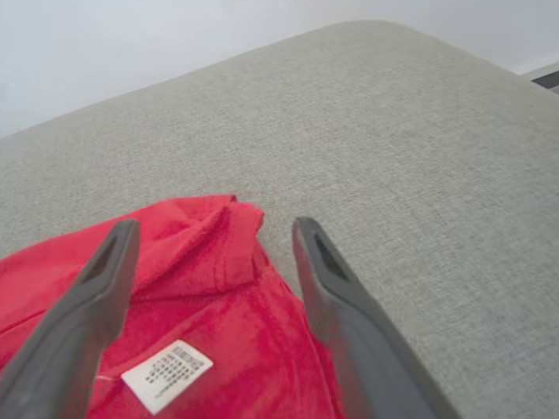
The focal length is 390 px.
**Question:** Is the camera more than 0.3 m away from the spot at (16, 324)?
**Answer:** no

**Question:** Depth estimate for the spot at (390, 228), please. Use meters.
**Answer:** 0.211

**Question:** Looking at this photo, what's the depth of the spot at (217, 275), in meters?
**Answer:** 0.180

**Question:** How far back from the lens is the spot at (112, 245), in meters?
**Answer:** 0.093

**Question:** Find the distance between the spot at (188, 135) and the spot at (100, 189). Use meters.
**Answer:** 0.080

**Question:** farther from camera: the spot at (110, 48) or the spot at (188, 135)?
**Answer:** spot at (110, 48)

